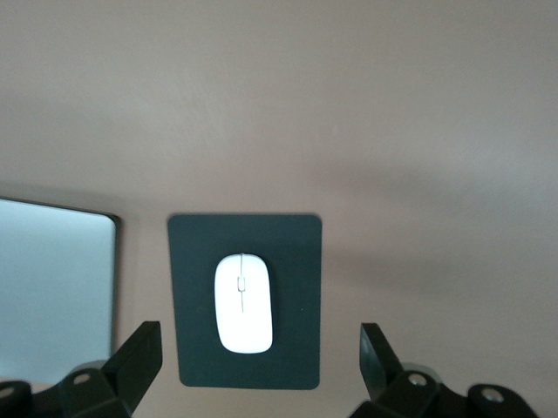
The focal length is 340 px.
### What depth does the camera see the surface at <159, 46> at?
~322mm.

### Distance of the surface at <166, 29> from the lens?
~319mm.

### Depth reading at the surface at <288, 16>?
~313mm.

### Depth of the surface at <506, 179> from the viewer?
~335mm.

